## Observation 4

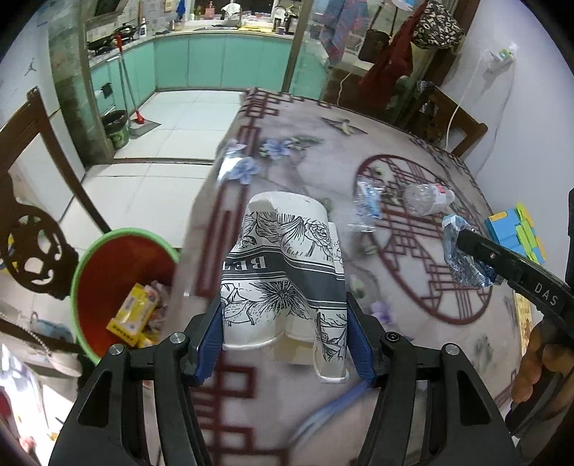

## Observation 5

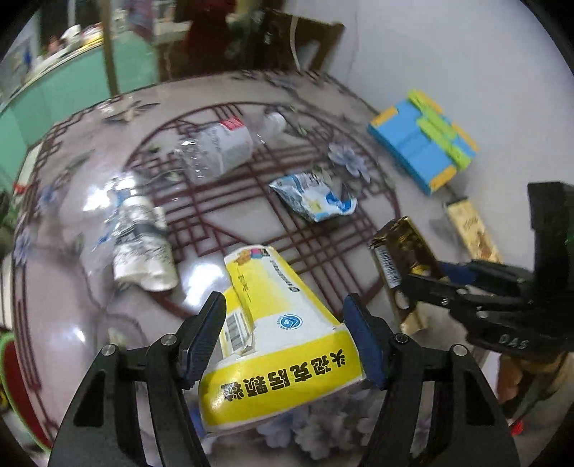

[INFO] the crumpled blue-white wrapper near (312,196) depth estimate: 10.9 inches
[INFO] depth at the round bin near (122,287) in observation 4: 15.3 inches
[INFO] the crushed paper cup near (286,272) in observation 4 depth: 3.7 inches
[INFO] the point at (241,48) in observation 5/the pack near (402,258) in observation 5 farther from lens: The point at (241,48) in observation 5
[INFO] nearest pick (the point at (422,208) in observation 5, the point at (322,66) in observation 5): The point at (422,208) in observation 5
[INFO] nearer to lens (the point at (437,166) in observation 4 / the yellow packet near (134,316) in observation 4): The yellow packet near (134,316) in observation 4
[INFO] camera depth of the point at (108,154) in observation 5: 10.5 inches
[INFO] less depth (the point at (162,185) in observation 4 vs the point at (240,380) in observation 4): The point at (240,380) in observation 4
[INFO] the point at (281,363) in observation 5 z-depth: 3.0 inches
